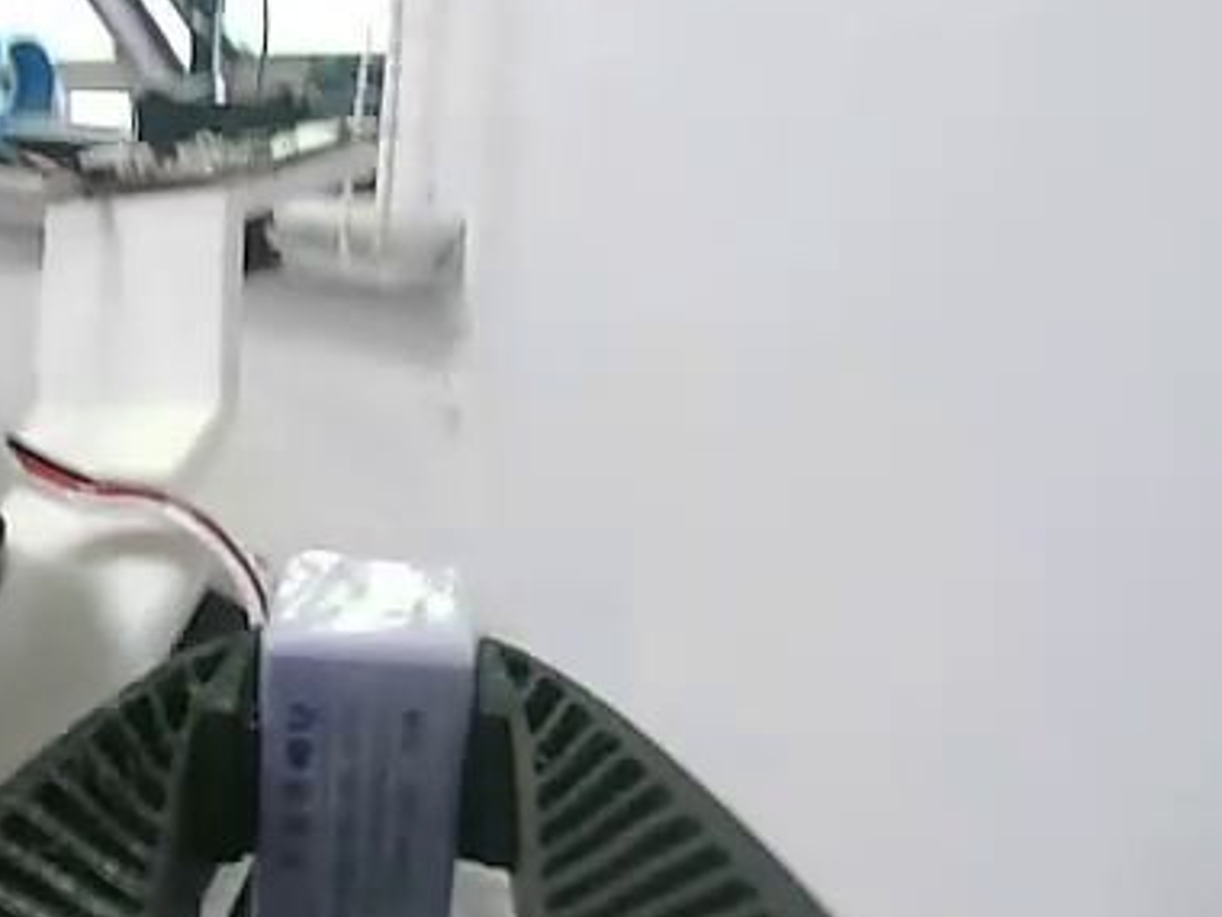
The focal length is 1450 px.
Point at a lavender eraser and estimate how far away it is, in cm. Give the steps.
Location: (358, 892)
Opposite edges: (258, 847), (454, 858)
Apparent size = √((454 - 258)² + (858 - 847)²) = 196 px
Real size ≈ 1.7 cm
Depth = focal length × real size / apparent size = 1450 × 1.7 / 196 = 12.6 cm
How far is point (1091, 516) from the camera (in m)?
0.471
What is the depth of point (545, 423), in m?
0.653
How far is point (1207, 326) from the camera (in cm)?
44.2
